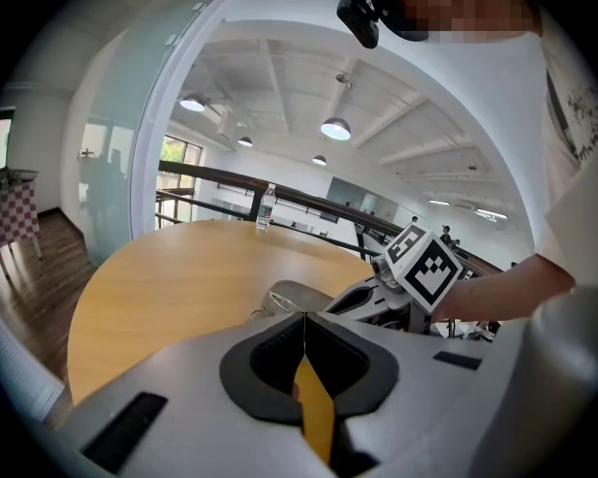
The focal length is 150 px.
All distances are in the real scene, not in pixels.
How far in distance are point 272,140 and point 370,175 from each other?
4.26 metres

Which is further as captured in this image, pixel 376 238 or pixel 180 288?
pixel 376 238

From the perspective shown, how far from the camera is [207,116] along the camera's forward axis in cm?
293.8

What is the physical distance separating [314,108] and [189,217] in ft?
19.20

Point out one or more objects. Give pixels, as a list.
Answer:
- yellow strip (315, 410)

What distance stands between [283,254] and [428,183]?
7422mm

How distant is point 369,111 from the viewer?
2909 millimetres

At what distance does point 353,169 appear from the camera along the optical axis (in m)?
5.45

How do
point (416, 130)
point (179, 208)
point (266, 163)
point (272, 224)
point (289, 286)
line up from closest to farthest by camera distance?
point (289, 286) < point (272, 224) < point (416, 130) < point (179, 208) < point (266, 163)

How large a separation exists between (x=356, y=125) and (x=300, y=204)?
484.5cm

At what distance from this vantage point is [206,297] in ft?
0.83

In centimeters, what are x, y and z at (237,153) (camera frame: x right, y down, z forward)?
(-260.5, -362.4, 550.4)

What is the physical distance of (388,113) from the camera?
8.776 ft

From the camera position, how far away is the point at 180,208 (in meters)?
4.54

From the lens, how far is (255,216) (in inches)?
33.55

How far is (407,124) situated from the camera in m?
2.70

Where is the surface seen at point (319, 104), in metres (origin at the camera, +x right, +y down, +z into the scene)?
(0.532, -3.718, 3.186)

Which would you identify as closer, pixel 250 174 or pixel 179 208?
pixel 179 208
